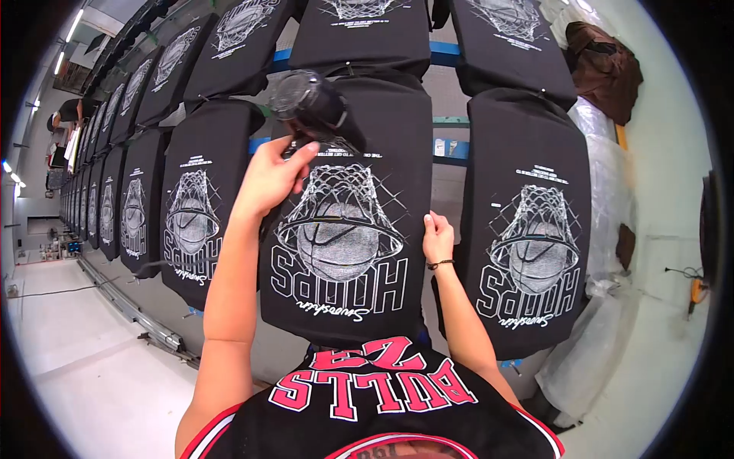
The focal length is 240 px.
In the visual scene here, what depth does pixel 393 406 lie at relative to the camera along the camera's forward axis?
0.642 ft

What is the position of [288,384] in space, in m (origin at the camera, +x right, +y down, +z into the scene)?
(-0.090, 0.195, 0.241)

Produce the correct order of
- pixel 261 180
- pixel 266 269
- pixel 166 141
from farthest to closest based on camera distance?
pixel 166 141 > pixel 266 269 > pixel 261 180

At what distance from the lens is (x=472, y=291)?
19.24 inches

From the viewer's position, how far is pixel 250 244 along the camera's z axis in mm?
283

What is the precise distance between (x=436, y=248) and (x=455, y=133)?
953mm

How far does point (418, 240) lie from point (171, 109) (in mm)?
1102

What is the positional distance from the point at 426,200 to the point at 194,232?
0.682 meters

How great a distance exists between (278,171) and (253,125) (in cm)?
49.3

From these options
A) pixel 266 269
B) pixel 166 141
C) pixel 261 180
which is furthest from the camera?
pixel 166 141

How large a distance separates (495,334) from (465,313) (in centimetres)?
19.6

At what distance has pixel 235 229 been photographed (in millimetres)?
264

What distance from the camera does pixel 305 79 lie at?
0.225 metres

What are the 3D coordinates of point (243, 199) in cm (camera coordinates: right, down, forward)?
(-14.4, -3.8, 26.3)

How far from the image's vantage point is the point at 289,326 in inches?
22.59

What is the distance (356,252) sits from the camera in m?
0.531

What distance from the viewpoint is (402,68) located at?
0.517m

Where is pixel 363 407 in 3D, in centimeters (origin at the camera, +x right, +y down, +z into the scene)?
(0.3, 19.0, 20.1)

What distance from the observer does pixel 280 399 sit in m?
0.204

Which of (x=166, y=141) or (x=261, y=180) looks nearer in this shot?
(x=261, y=180)

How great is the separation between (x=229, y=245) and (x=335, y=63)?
0.534 metres

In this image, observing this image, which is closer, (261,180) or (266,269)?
(261,180)
